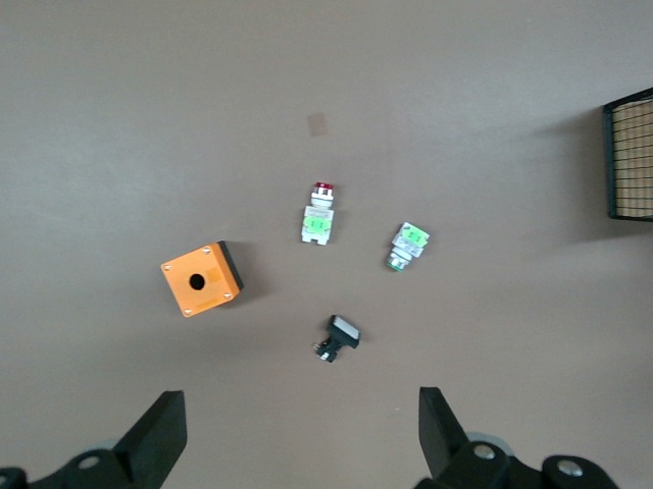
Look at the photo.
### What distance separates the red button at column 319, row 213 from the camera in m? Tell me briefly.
Somewhere near 0.532 metres.

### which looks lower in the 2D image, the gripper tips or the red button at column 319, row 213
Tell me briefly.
The gripper tips are lower in the 2D image.

